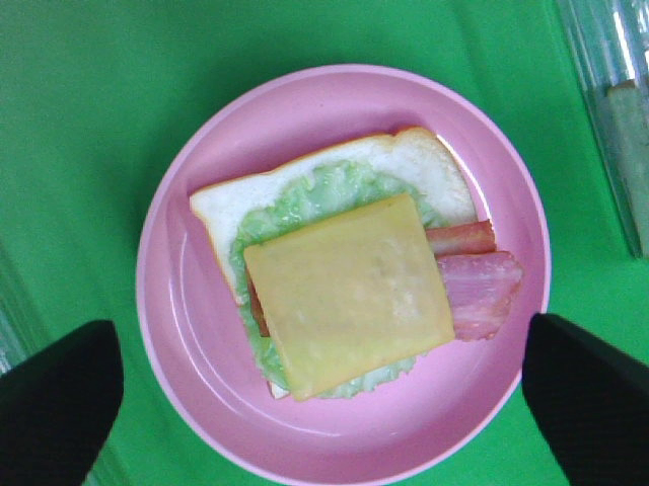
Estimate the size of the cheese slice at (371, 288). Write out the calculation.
Physical size ≈ 8.8 cm
Opposite edges: (268, 326), (436, 265)
Size in the image = √((436 - 268)² + (326 - 265)²) = 179 px
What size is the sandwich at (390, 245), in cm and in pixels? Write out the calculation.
Physical size ≈ 13.0 cm
Opposite edges: (240, 308), (474, 210)
Size in the image = √((474 - 240)² + (308 - 210)²) = 254 px
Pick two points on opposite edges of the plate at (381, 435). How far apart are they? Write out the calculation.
Physical size ≈ 20.8 cm
Opposite edges: (137, 274), (549, 274)
Size in the image = 549 - 137 = 412 px
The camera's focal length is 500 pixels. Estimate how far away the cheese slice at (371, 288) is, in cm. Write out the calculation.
Depth = focal length × physical size / size in the image = 500 × 8.8 / 179 = 24.6 cm
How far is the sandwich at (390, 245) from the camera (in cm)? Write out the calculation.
Depth = focal length × physical size / size in the image = 500 × 13.0 / 254 = 25.6 cm
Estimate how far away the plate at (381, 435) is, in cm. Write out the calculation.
Depth = focal length × physical size / size in the image = 500 × 20.8 / 412 = 25.2 cm
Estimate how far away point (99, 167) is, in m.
0.239
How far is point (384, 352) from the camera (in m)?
0.253
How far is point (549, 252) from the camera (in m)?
0.268
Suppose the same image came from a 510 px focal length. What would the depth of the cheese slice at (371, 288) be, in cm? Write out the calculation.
Depth = focal length × physical size / size in the image = 510 × 8.8 / 179 = 25.1 cm
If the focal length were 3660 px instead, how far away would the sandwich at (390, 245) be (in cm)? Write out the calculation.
Depth = focal length × physical size / size in the image = 3660 × 13.0 / 254 = 187.3 cm
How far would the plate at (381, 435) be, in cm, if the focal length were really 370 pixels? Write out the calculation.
Depth = focal length × physical size / size in the image = 370 × 20.8 / 412 = 18.7 cm
